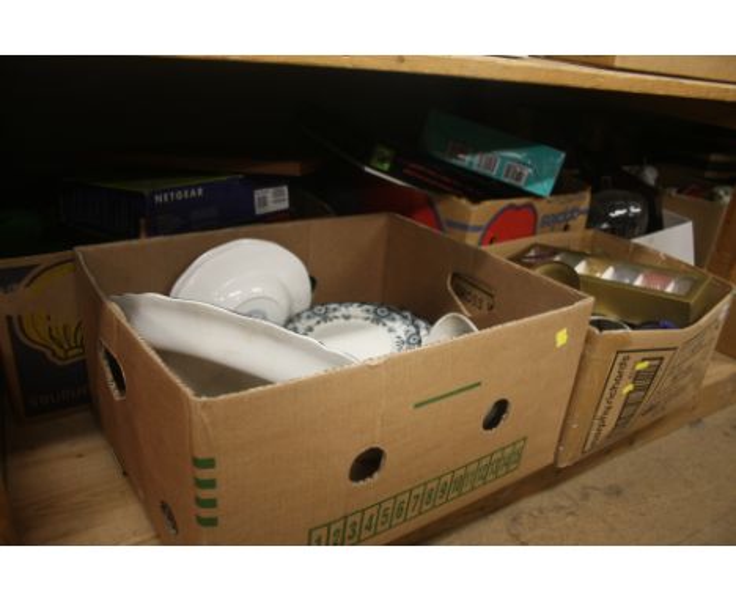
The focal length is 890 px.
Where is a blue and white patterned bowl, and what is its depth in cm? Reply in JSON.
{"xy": [360, 328], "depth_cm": 130.9}
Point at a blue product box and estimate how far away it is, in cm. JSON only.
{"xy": [172, 203], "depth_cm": 125.6}
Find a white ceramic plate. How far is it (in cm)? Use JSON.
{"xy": [227, 337], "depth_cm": 101.3}
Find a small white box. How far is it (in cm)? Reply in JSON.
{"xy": [672, 238], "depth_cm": 162.1}
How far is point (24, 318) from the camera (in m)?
1.144
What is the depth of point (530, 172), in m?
1.397
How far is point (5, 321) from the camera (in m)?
1.135
